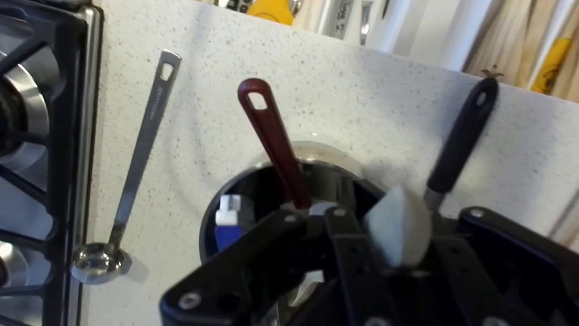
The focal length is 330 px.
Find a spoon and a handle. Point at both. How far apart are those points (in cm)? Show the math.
Spoon: pixel (99, 258), depth ≈ 40.7 cm
Handle: pixel (477, 107), depth ≈ 32.2 cm
Difference across the image ≈ 45.0 cm
Depth difference = 40.7 − 32.2 = 8.5 cm
Distance = √(difference across the image² + depth difference²) = √(45.0² + 8.5²) = 45.8 cm
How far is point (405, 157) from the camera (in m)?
0.360
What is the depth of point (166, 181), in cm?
39.9
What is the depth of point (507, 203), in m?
0.366
